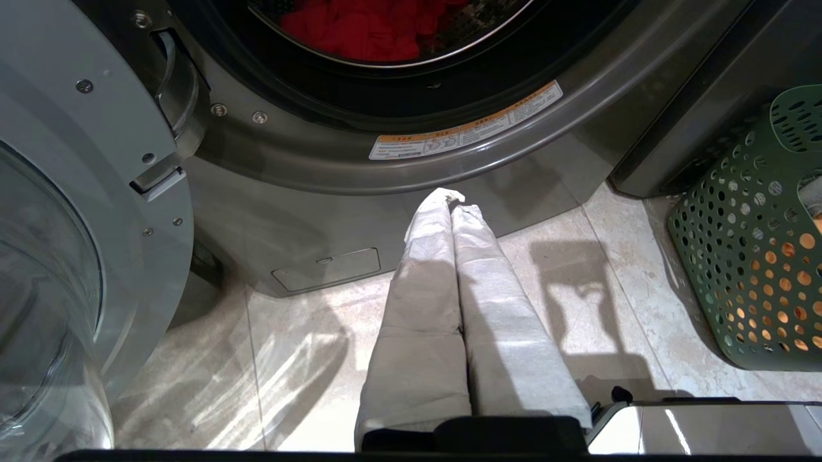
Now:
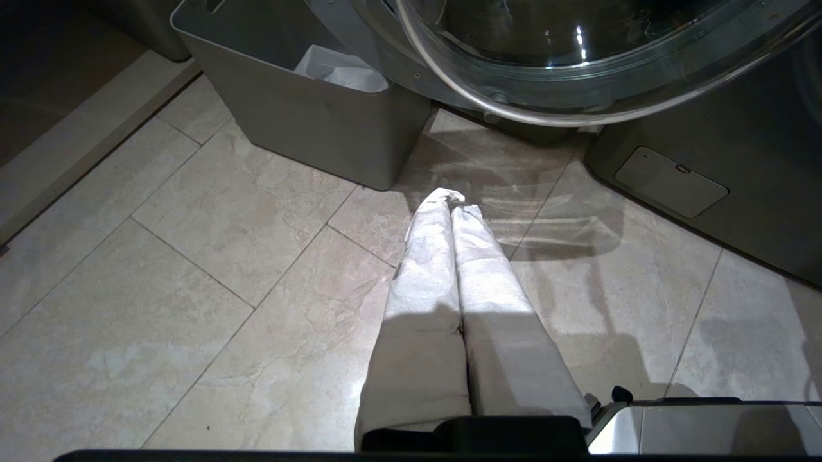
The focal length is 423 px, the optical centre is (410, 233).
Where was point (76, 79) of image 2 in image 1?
out of view
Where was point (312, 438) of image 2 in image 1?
out of view
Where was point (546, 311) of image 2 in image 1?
hidden
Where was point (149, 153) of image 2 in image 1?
out of view
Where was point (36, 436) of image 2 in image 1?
out of view
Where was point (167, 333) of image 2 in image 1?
out of view
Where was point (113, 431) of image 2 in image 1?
out of view
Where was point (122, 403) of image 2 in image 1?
out of view
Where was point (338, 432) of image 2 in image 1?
out of view
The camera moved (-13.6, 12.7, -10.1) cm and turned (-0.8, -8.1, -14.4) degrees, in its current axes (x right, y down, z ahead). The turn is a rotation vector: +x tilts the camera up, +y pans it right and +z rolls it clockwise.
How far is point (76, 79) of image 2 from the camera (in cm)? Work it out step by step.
Same point in image 1: out of view, so can't triangulate
Estimated depth ~ 92.8 cm
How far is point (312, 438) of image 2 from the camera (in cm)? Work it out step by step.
Same point in image 1: out of view, so can't triangulate
Estimated depth ~ 68.1 cm
